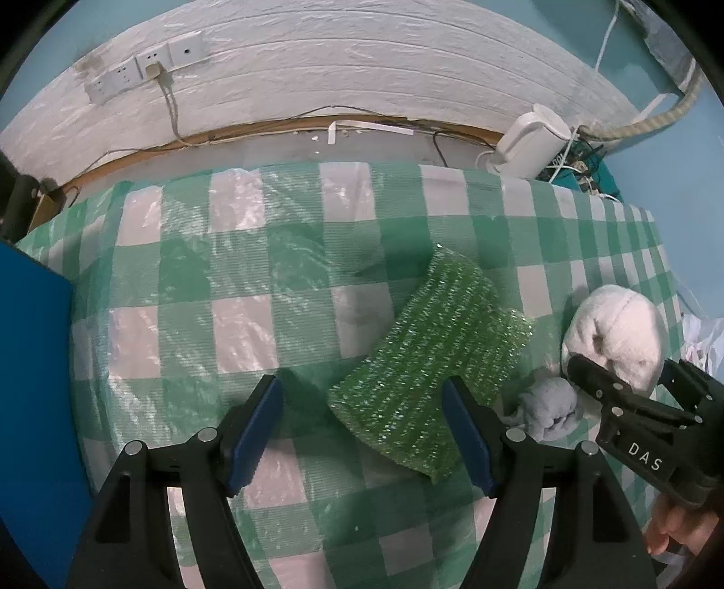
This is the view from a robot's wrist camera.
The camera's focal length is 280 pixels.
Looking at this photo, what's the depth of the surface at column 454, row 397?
9.8 centimeters.
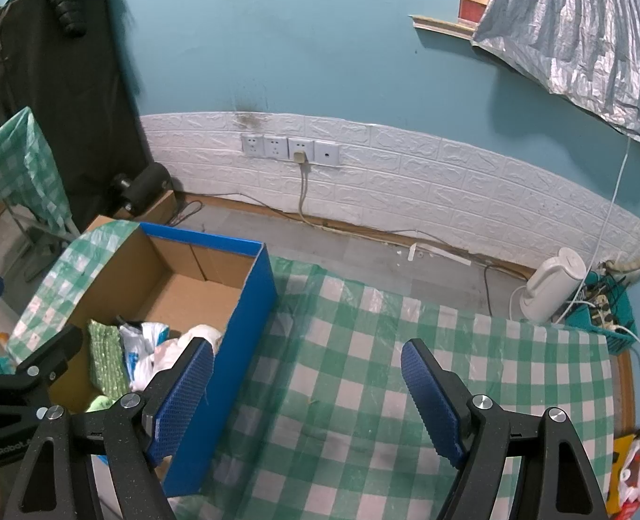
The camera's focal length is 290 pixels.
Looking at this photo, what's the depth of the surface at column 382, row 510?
23.1 centimeters.
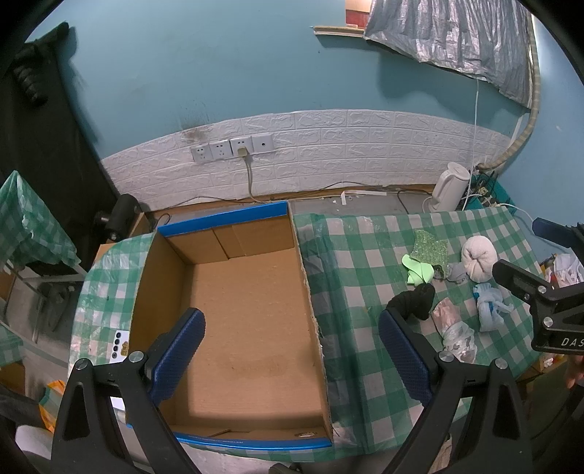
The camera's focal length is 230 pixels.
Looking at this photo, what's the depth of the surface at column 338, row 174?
92.5 centimeters.
